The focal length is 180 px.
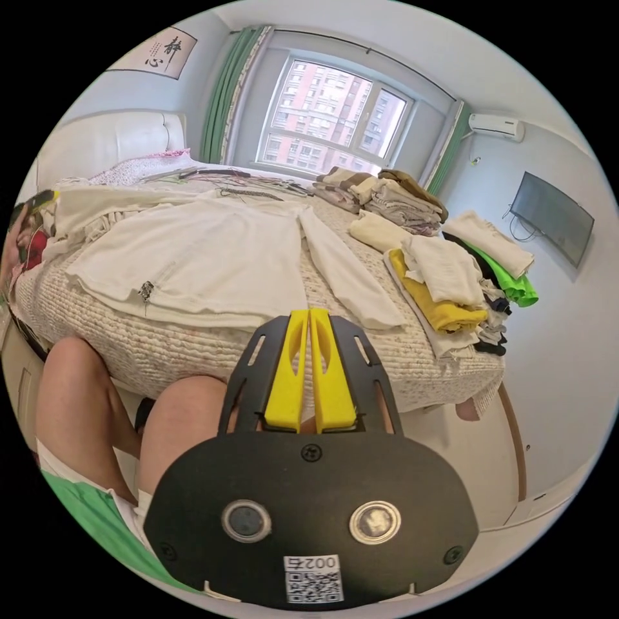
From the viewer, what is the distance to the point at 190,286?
10.35 inches

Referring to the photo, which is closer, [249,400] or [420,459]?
[420,459]

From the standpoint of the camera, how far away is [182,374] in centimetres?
23.4

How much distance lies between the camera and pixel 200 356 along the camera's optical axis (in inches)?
8.85

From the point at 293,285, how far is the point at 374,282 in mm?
188

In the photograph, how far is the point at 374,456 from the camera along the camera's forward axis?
1.68 inches

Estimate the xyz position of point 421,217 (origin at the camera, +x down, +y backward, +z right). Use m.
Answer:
(-0.504, -0.766, 0.575)

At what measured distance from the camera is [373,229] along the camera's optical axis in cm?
60.8

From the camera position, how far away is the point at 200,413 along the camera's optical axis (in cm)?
16.3

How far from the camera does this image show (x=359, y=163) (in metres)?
2.202

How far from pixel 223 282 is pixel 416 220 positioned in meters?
0.965

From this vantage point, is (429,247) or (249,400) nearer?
(249,400)

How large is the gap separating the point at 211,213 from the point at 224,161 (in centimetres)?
222.8

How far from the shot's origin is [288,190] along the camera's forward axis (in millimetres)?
942

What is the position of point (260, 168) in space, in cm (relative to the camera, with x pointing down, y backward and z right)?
(-203.1, -199.1, -71.3)

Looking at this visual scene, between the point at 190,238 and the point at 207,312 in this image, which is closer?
the point at 207,312

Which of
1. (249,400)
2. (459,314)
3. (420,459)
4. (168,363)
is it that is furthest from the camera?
(459,314)

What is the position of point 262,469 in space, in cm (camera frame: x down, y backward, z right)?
(4.5, -3.9, -1.4)

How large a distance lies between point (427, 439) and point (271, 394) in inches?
48.03

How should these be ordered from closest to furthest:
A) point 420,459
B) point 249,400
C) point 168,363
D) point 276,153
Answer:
1. point 420,459
2. point 249,400
3. point 168,363
4. point 276,153

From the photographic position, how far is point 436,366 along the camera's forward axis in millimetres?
325

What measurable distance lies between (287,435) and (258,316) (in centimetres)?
20.6

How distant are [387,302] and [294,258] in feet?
0.764
